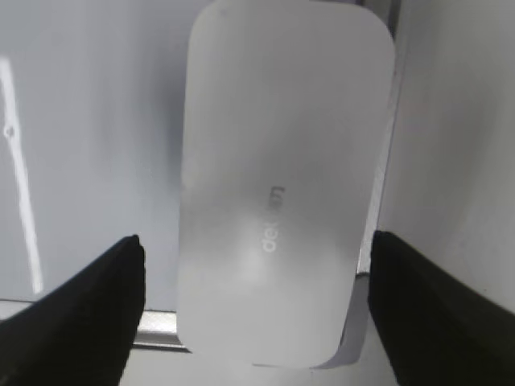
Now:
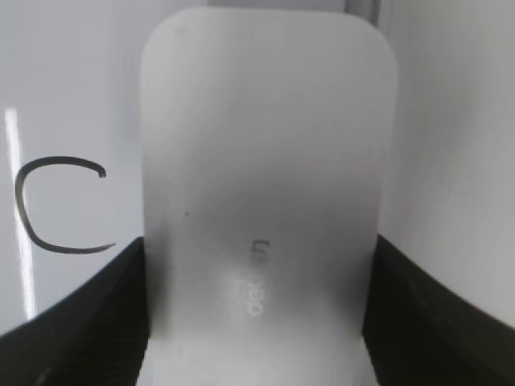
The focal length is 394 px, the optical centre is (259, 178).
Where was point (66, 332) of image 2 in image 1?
on the gripper
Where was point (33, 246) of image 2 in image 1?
out of view
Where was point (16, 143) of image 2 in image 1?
out of view
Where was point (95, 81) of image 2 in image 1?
out of view
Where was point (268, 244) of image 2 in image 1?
moved
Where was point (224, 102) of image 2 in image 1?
out of view
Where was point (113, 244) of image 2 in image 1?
out of view
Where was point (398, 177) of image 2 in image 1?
out of view
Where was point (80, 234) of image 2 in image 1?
out of view
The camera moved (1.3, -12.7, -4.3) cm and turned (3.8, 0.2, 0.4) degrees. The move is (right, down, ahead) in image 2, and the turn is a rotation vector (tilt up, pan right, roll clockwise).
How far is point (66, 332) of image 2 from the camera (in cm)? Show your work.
Same point in image 1: it moves with the camera, so can't triangulate
Estimated depth ≈ 7.1 cm
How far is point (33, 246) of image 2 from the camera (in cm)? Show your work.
Same point in image 1: out of view, so can't triangulate
Estimated depth ≈ 18.3 cm
